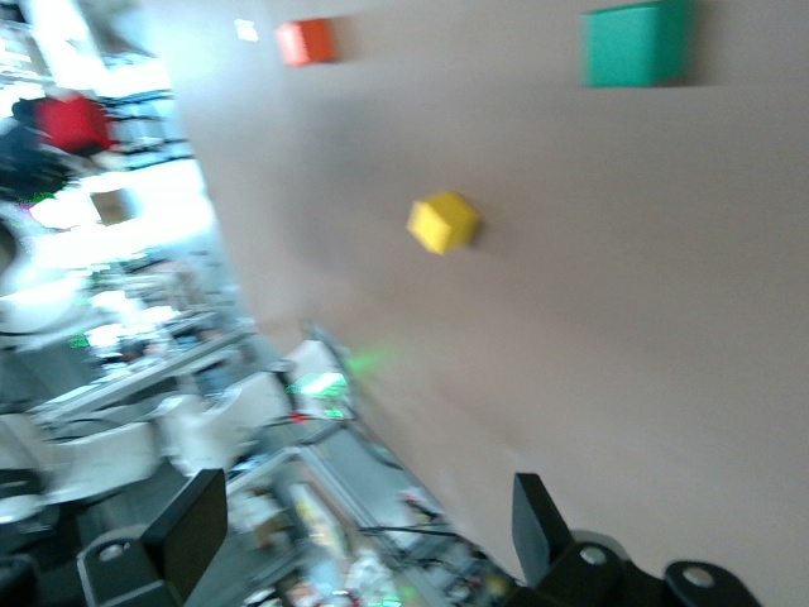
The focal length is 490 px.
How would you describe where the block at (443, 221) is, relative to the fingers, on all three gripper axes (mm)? It's 55 mm to the right, 108 mm up and 408 mm forward.
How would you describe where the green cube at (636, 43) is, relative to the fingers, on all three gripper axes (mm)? It's 163 mm to the right, 213 mm up and 179 mm forward.
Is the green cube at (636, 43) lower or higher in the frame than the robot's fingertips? In the frame, the green cube at (636, 43) appears higher than the robot's fingertips.
